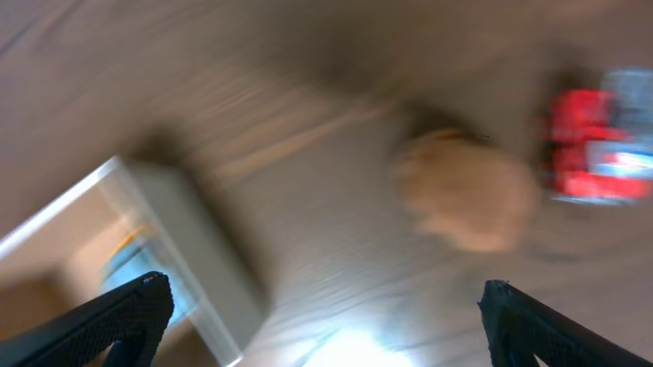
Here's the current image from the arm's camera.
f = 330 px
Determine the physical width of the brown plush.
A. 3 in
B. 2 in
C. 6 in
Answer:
A
